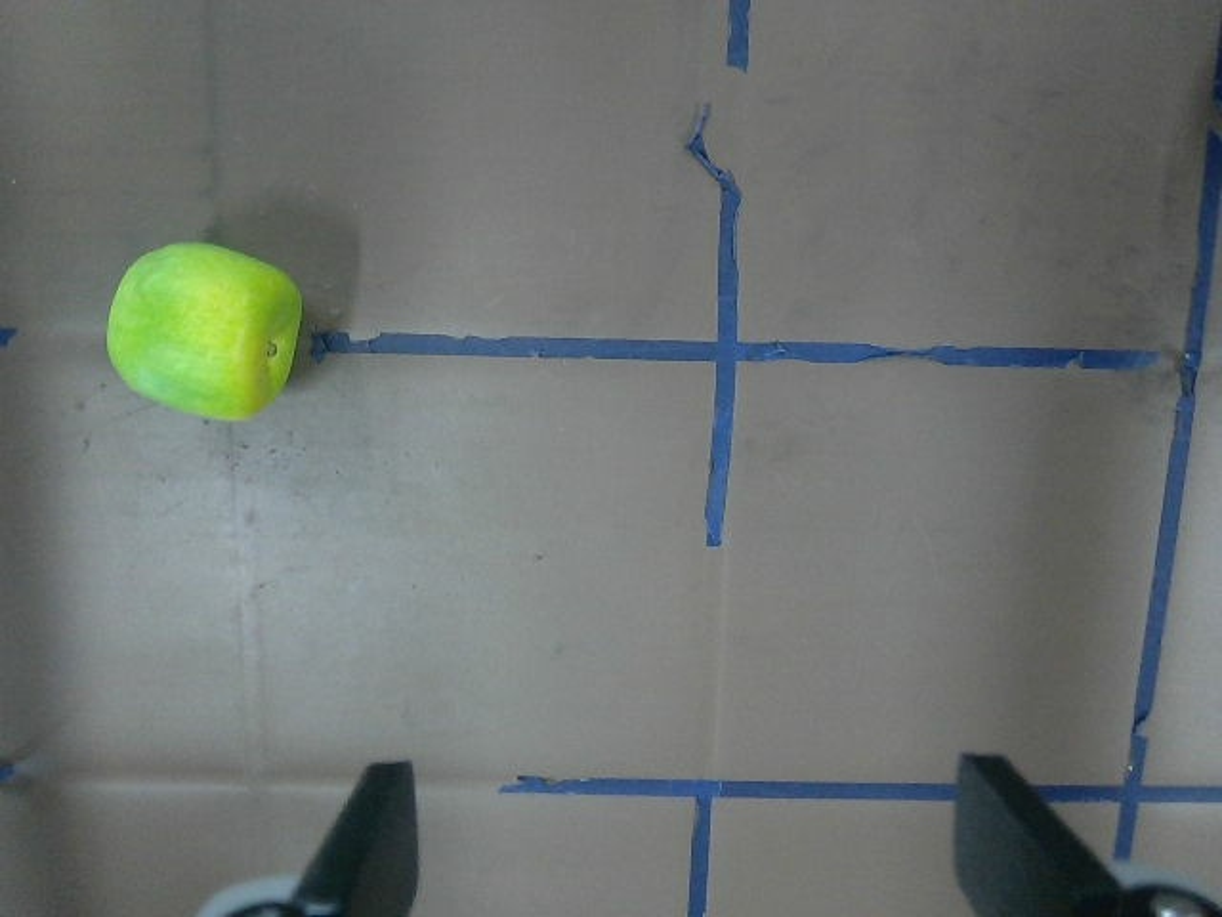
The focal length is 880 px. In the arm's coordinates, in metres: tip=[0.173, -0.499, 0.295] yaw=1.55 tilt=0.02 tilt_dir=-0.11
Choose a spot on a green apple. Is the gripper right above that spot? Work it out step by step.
Green apple: at (205, 319)
Spot straight below the gripper: (641, 503)
Gap right in the image ≈ -0.185 m
Gap up in the image ≈ 0.094 m
Image right, in the arm's axes = (cos(yaw), sin(yaw)) = (cos(1.55), sin(1.55)) = (0.021, 1.000)
Image up, in the arm's axes = (-sin(yaw), cos(yaw)) = (-1.000, 0.021)
Move = gap right · image right + gap up · image up = -0.185 · (0.021, 1.000) + 0.094 · (-1.000, 0.021) = (-0.098, -0.183) m
Goal = tip + move = (0.173, -0.499) + (-0.098, -0.183) = (0.075, -0.682) m
Length of the move = √((-0.098)² + (-0.183)²) = 0.208 m
Lined up (within 0.02 m)? 0.208 ≥ 0.02, so no
